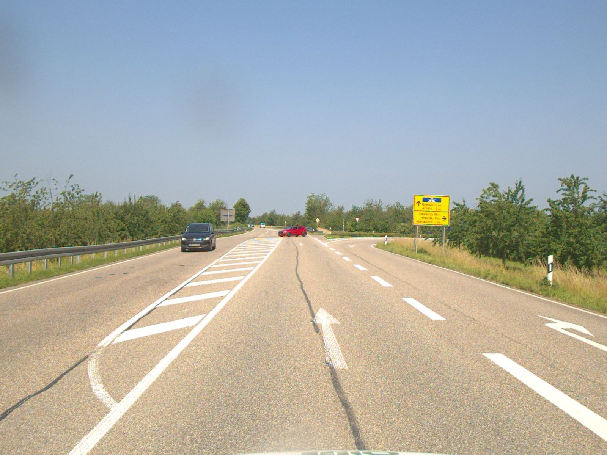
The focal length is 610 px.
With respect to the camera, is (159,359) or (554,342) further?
(554,342)

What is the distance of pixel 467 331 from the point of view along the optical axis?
9570 millimetres

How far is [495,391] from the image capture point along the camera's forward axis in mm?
6188

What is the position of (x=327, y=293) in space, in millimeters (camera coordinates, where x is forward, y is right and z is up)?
(14837, 593, -1529)

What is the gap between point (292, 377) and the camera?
6.54m

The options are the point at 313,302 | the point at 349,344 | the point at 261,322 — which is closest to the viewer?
the point at 349,344

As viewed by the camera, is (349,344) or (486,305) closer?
(349,344)

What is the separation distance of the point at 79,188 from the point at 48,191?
2.06 m

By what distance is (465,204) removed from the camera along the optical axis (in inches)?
2259

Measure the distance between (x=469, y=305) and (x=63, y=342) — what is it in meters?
8.31

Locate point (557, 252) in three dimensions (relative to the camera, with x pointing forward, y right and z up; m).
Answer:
(36.79, 15.39, -1.45)

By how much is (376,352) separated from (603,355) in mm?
3009

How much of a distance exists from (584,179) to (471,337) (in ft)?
104

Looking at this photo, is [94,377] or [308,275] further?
[308,275]

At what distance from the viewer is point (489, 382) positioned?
6.36 metres

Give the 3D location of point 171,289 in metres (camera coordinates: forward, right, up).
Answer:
(15.33, -3.28, -1.48)

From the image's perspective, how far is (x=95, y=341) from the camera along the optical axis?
841cm

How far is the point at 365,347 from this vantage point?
8.14 m

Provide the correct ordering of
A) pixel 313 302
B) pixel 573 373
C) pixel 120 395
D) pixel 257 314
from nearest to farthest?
pixel 120 395 < pixel 573 373 < pixel 257 314 < pixel 313 302

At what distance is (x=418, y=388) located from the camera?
615 cm

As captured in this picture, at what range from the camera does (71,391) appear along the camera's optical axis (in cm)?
588

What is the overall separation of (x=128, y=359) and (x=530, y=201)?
45.3 meters

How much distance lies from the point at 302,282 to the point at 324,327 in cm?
817
